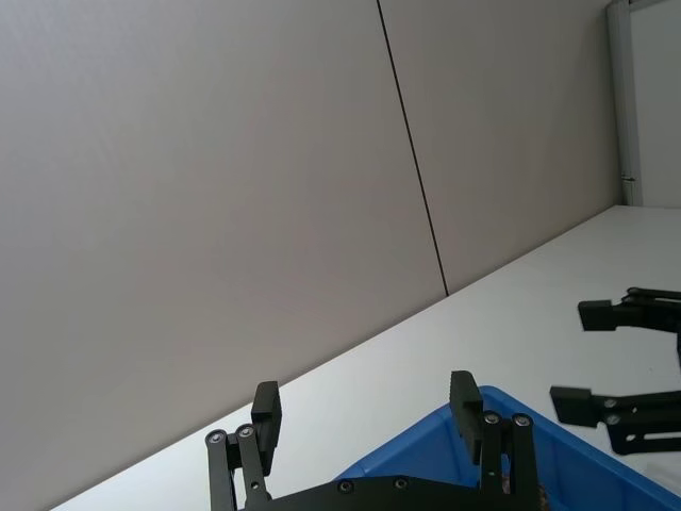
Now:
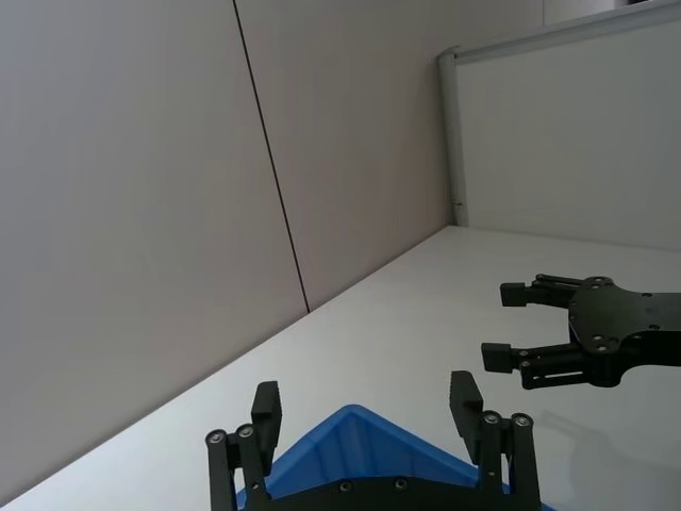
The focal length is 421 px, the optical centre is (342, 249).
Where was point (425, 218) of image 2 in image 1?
[585, 197]
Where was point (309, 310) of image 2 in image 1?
[447, 293]
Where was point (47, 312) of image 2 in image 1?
[213, 280]
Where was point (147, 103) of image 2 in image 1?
[292, 92]
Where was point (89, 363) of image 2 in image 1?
[246, 327]
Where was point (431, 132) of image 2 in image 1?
[594, 97]
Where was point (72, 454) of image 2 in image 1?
[233, 403]
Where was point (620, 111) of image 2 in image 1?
out of view
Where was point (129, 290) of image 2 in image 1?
[278, 264]
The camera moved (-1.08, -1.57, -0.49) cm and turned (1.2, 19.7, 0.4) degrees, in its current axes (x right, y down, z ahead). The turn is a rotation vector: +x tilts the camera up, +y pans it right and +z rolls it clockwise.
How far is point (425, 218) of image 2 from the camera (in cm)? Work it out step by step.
In image 1: (585, 197)
Lens distortion: small
With the camera's turn undone = (585, 197) rotated by (-1.2, -19.7, -0.4) degrees = (418, 211)
Disparity in x = 418 - 425 = -7 px, too small to triangulate
Depth by eye ≈ 87.9 cm
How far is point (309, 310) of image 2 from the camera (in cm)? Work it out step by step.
In image 1: (447, 293)
Lens distortion: small
With the camera's turn undone = (447, 293) rotated by (-1.2, -19.7, -0.4) degrees = (300, 301)
Disparity in x = 300 - 309 = -9 px, too small to triangulate
Depth by eye ≈ 67.9 cm
